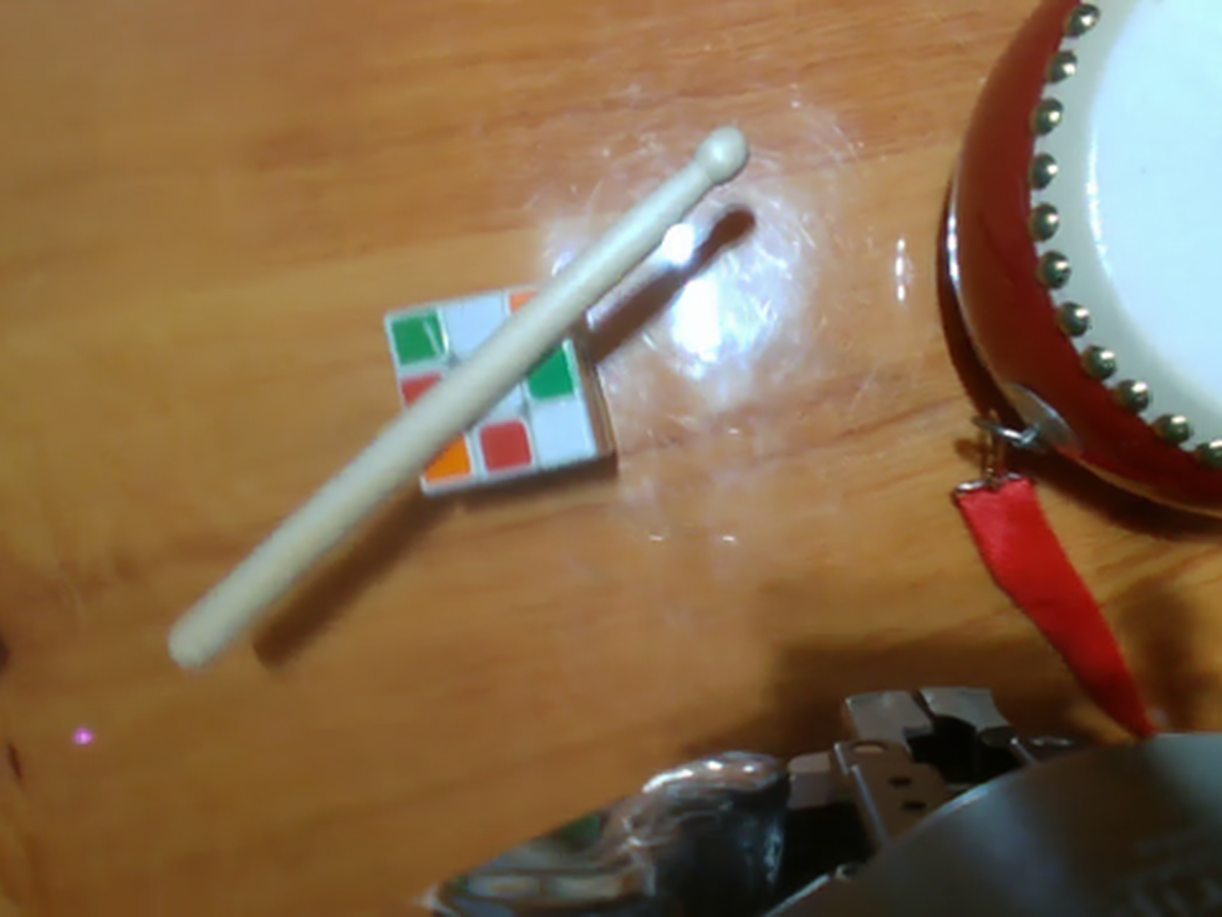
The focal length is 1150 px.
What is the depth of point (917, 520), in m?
0.41
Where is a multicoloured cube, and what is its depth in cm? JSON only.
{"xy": [540, 434], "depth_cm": 35.2}
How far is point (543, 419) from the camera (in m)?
0.35
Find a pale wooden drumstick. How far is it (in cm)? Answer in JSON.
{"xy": [467, 393], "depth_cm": 34.2}
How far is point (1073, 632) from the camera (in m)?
0.39
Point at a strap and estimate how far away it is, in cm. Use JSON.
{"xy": [1011, 531], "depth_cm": 39.3}
